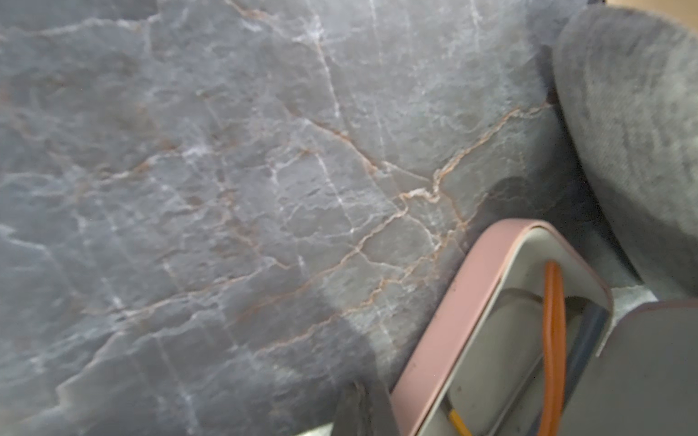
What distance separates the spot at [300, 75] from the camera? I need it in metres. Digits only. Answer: 0.078
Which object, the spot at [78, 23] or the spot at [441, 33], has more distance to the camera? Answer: spot at [441, 33]
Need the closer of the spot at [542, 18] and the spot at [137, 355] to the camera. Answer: spot at [137, 355]
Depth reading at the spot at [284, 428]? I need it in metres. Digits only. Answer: 0.089
